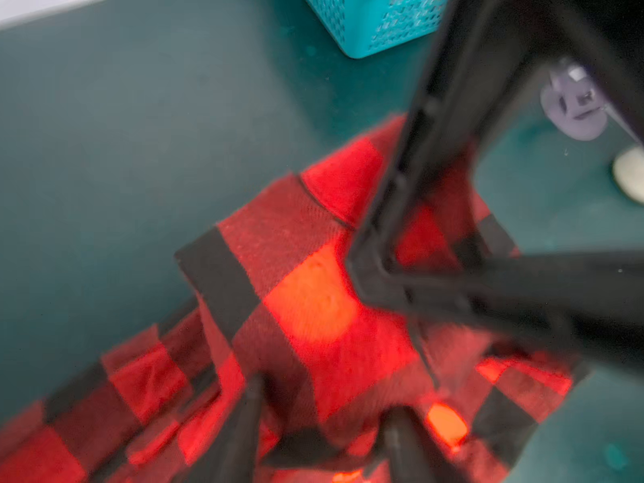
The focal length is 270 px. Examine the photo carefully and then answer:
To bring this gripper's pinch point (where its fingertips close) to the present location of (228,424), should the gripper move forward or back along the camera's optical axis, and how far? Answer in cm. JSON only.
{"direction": "back", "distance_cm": 2.2}

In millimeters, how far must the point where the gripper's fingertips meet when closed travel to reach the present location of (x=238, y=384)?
29

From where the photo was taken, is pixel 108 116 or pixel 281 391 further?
pixel 108 116

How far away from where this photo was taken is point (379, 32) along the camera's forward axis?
0.28m

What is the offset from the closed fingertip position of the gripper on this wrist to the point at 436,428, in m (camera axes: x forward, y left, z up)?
(0.107, -0.085, -0.080)

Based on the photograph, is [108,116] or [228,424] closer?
[228,424]

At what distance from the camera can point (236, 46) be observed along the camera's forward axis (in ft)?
1.02

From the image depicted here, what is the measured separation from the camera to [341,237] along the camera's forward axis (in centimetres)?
9.2

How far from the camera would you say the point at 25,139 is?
25.4 cm

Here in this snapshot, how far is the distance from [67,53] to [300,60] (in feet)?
0.83

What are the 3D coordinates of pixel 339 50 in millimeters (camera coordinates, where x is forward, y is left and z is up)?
(322, -20, 216)

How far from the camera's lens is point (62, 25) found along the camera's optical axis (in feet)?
0.98

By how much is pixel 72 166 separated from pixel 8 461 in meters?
0.21

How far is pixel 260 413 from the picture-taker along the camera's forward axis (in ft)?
0.27

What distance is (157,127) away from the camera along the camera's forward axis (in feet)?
0.89

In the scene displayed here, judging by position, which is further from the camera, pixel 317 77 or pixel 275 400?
pixel 317 77

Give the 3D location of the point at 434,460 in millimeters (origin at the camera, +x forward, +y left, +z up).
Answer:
(63, -26, -47)

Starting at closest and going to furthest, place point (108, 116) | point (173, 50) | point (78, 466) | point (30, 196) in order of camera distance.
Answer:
point (78, 466) → point (30, 196) → point (108, 116) → point (173, 50)

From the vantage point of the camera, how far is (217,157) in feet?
0.87

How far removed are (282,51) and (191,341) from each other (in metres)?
0.30

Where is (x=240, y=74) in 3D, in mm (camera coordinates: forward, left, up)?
(298, 92, 175)

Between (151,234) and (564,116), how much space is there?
464 mm

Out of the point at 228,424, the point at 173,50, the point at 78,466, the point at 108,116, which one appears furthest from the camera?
the point at 173,50

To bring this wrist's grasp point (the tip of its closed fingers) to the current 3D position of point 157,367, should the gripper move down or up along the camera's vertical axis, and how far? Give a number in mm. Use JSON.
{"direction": "down", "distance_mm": 36}

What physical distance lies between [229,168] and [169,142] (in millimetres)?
66

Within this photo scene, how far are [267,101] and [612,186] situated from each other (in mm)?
392

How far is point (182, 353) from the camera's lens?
7.95 inches
